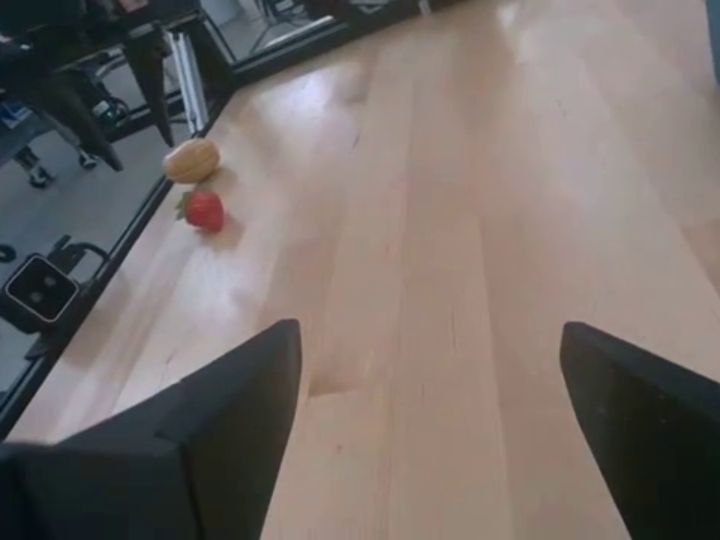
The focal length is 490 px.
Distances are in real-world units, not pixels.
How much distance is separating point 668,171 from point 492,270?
110mm

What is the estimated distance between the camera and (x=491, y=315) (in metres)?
0.232

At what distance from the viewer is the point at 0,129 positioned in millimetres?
3478

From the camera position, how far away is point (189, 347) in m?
0.326

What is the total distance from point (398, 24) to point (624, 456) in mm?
663

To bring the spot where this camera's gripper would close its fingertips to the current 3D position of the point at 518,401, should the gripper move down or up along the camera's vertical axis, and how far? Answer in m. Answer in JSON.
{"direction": "down", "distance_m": 0.035}

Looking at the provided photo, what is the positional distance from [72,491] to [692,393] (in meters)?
0.078

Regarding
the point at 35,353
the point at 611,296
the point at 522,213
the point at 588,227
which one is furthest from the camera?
the point at 35,353

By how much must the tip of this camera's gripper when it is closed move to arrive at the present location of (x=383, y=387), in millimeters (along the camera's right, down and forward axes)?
(-7, 37, 120)

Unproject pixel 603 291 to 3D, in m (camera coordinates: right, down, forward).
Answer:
(0.111, 0.010, 0.214)

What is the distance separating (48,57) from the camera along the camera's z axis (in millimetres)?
350

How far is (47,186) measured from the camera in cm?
376.9

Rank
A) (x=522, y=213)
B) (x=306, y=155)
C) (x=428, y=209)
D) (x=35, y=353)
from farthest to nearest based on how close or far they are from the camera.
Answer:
(x=306, y=155)
(x=35, y=353)
(x=428, y=209)
(x=522, y=213)

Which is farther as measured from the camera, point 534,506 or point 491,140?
point 491,140

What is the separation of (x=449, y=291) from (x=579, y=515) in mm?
128

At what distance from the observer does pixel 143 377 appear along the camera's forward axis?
0.323m

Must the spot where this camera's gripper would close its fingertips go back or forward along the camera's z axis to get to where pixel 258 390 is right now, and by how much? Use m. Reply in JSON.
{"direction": "back", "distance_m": 0.028}

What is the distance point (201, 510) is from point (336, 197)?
1.077 ft

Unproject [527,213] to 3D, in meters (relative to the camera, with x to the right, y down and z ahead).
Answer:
(0.097, -0.033, 0.275)

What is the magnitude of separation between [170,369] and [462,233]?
20.2 cm

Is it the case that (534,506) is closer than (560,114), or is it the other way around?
(534,506)

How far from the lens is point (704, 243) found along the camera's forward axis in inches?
8.22

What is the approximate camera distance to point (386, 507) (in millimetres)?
183

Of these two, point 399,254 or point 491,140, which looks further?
point 491,140

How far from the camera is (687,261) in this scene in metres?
0.206

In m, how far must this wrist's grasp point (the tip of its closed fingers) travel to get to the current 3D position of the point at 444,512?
0.095

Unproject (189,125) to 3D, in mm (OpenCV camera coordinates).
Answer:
(-224, -192, 656)
